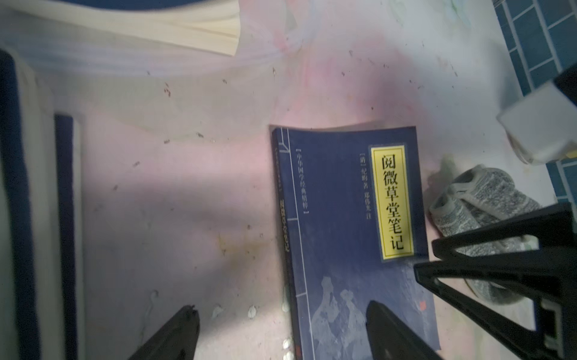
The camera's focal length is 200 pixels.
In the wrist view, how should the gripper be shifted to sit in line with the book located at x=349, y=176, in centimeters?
5.5 cm to the right, 2.3 cm up
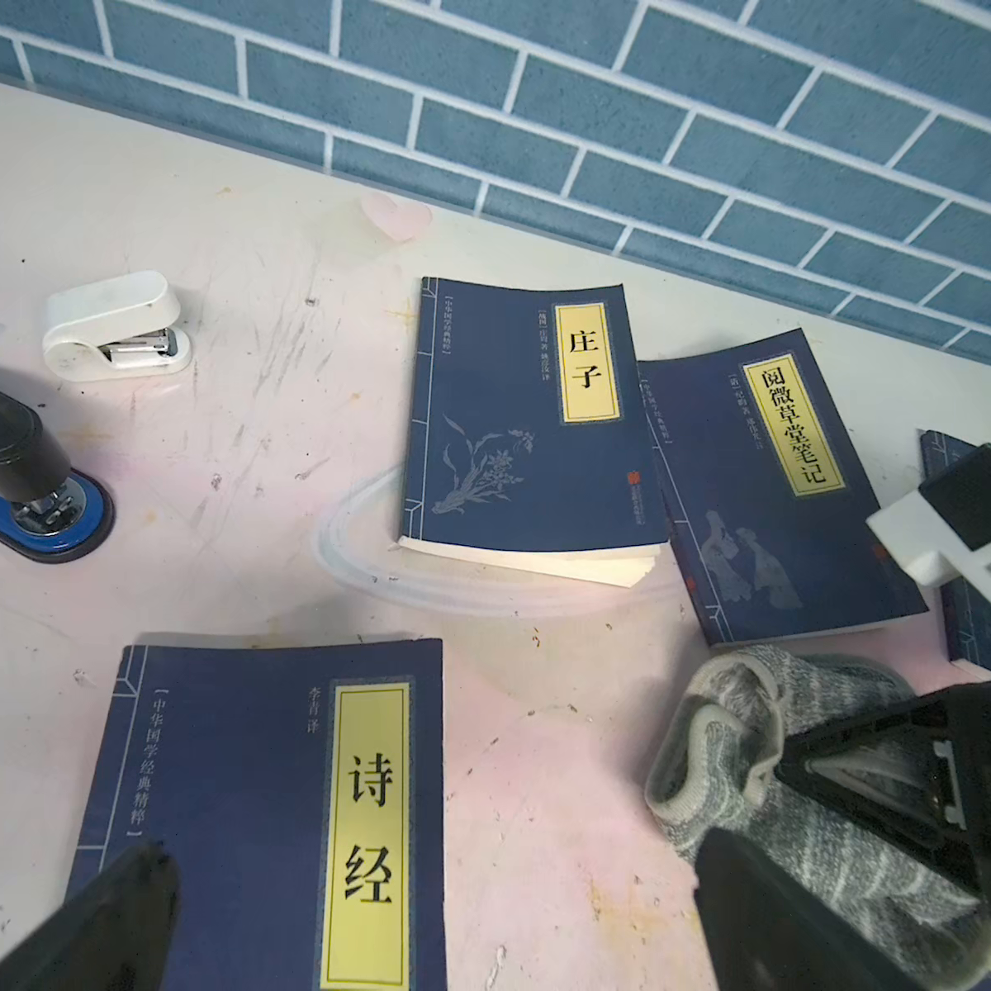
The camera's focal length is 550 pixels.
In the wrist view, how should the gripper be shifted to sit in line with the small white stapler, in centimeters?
15.3 cm to the left, 4.6 cm up
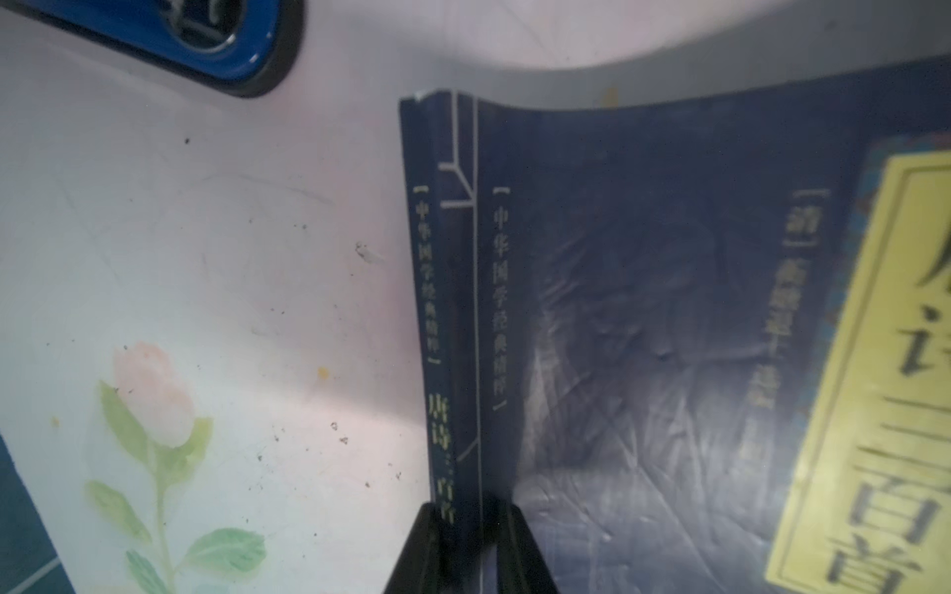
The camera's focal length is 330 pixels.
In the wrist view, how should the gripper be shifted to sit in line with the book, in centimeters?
4.2 cm to the right, 6.6 cm up
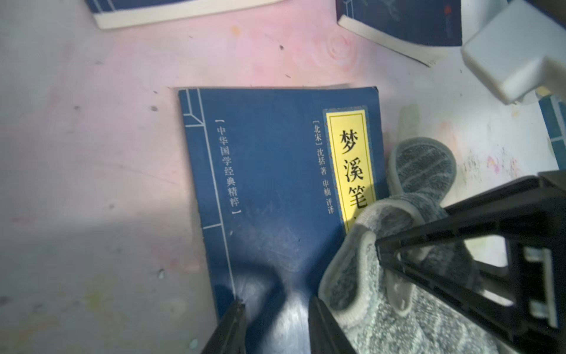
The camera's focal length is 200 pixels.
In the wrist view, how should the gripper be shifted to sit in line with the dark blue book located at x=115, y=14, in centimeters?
7.6 cm to the left, 11.5 cm up
